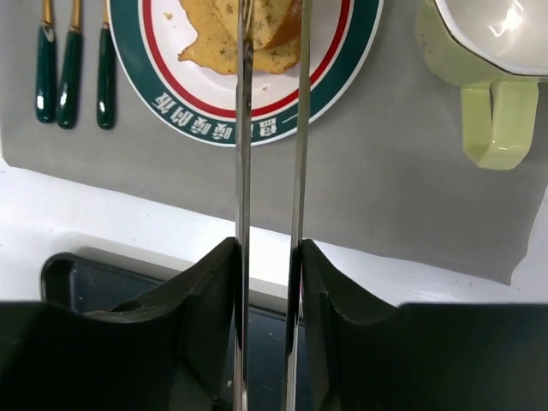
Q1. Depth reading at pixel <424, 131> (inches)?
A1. Maybe 9.0 in.

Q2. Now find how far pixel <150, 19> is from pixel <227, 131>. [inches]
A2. About 4.2 in.

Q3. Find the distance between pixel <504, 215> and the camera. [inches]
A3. About 8.8 in.

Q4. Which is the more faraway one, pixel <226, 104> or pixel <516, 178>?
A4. Farther: pixel <226, 104>

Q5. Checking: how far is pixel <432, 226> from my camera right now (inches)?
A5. Roughly 9.4 in.

